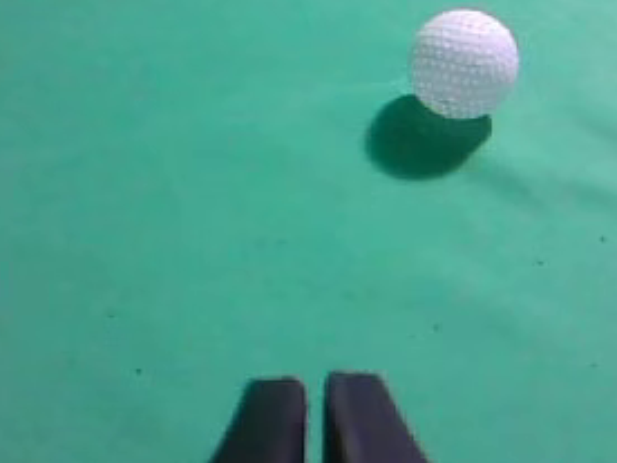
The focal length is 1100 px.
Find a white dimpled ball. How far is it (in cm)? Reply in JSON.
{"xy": [466, 50], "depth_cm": 38.1}
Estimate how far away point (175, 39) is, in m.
0.448
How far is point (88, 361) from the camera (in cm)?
32.6
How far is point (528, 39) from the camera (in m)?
0.448
